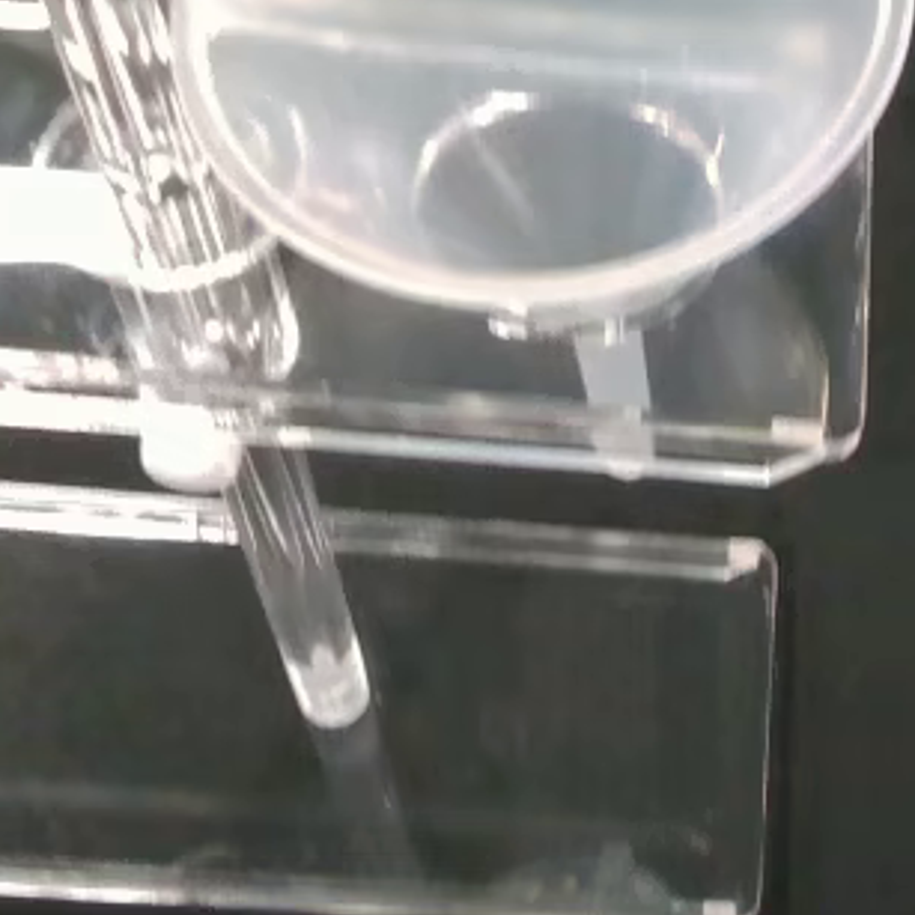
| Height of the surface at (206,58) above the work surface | 22 cm |
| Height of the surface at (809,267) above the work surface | 19 cm |
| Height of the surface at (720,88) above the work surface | 20 cm |
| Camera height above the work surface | 39 cm |
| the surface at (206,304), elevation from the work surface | 18 cm |
